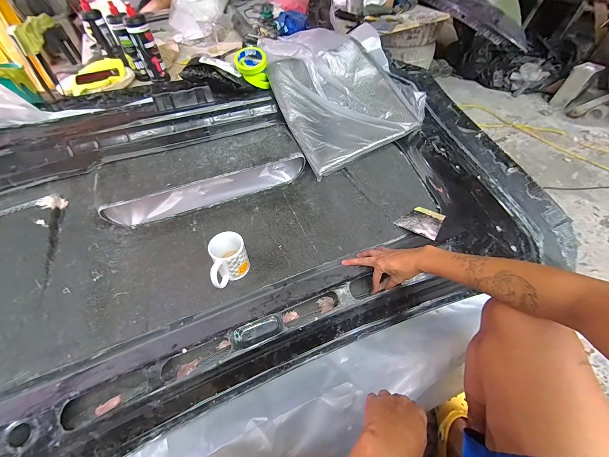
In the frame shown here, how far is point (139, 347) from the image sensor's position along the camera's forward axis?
0.523m

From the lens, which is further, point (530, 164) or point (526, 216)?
point (530, 164)

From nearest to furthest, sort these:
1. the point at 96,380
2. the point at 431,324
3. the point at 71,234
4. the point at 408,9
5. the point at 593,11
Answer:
the point at 96,380
the point at 431,324
the point at 71,234
the point at 408,9
the point at 593,11

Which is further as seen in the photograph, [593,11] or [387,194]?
[593,11]

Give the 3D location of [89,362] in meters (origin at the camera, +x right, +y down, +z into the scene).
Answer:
(-0.422, 0.263, 0.507)

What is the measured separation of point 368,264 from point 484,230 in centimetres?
33.3

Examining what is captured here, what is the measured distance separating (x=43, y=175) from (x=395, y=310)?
0.988 m

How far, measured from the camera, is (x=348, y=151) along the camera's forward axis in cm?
79.0

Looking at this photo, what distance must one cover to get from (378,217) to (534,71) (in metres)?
1.967

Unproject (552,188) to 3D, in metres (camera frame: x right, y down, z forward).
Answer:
(1.187, -0.194, 1.237)

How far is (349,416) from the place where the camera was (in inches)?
19.16

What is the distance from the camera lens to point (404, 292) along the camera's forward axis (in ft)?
1.971

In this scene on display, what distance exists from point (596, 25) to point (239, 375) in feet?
9.718

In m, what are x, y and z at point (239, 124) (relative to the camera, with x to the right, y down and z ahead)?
(-0.212, -0.338, 0.837)

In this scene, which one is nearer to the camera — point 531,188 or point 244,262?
point 244,262

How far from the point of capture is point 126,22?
969 millimetres

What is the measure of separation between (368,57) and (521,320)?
0.860 m

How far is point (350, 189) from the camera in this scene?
787 millimetres

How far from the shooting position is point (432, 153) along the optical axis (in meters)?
0.797

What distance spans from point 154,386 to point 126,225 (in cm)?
46.7

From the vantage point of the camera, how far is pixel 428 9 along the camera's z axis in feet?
5.021

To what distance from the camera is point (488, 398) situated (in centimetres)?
41.1

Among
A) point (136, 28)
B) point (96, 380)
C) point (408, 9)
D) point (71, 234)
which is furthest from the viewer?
point (408, 9)
